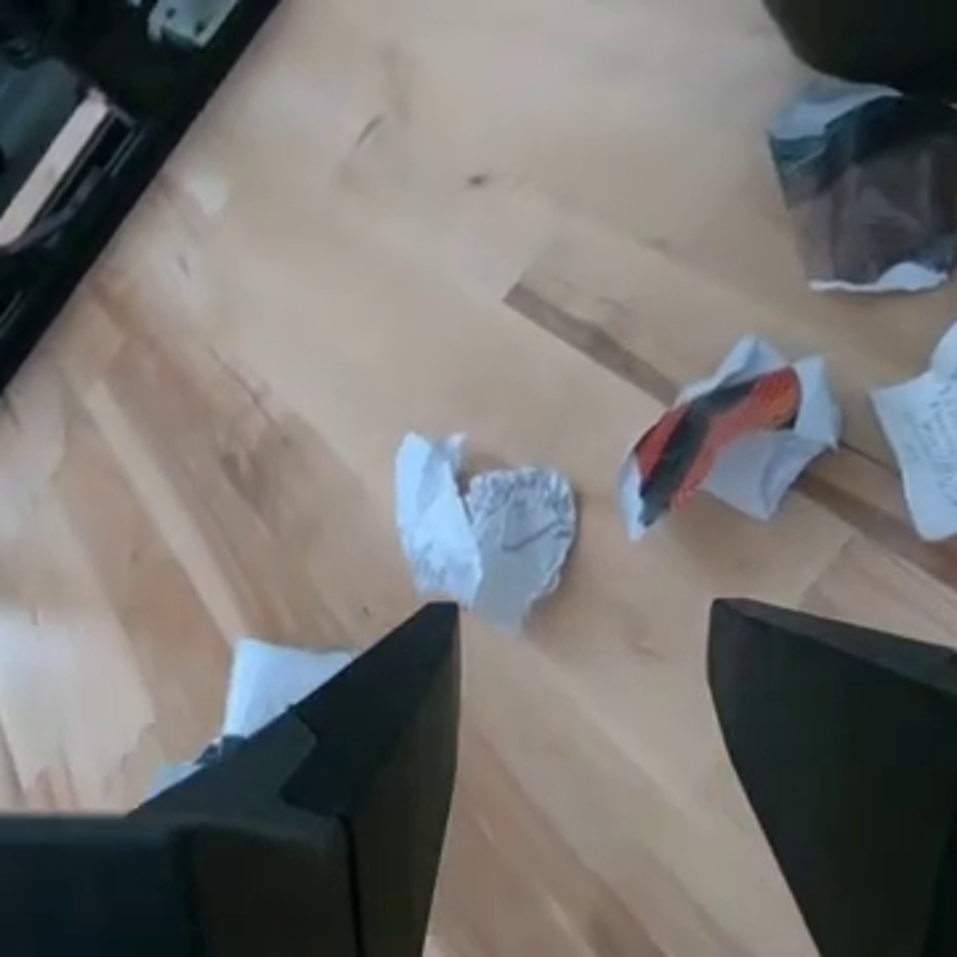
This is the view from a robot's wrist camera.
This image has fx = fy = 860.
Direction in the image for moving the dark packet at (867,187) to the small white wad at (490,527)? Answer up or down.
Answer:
Down
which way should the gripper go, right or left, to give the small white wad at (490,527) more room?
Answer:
Right
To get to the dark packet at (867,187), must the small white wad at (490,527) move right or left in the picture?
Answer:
Right
